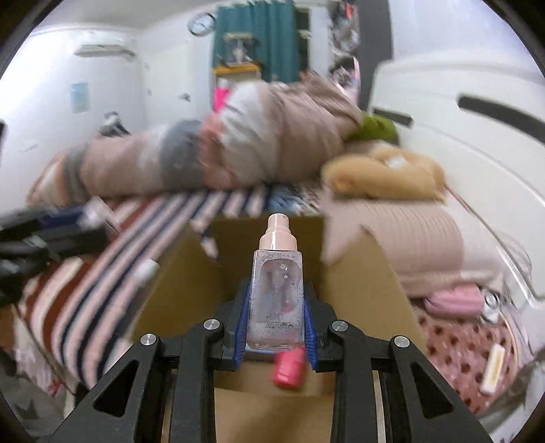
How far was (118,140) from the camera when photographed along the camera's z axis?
2.026 feet

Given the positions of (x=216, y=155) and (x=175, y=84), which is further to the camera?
(x=175, y=84)

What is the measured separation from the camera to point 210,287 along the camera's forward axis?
235 millimetres

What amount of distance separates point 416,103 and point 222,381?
106.7cm

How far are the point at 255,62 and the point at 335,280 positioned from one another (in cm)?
288.8

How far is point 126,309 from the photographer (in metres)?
0.304

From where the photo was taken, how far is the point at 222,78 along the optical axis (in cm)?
222.6

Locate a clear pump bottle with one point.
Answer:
[276,292]

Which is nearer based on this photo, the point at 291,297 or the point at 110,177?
the point at 291,297

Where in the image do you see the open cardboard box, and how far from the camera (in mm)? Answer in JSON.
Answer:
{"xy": [357, 283], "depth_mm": 185}

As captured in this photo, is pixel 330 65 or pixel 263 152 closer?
pixel 263 152

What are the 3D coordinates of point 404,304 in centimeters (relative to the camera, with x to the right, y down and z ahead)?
(10.1, 5.5, 13.0)

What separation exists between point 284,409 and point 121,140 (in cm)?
94.0

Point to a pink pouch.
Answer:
(453, 299)

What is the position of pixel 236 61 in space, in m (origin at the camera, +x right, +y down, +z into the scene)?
(-0.468, -2.242, 2.037)

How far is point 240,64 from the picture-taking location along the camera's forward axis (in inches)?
80.19

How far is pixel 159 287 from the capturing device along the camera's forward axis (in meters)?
0.151

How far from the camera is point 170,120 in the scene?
2764 mm

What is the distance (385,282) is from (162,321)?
0.189 m

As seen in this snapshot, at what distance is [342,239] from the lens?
0.347 metres

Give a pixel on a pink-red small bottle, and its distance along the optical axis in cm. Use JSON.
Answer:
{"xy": [290, 368], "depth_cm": 20.7}
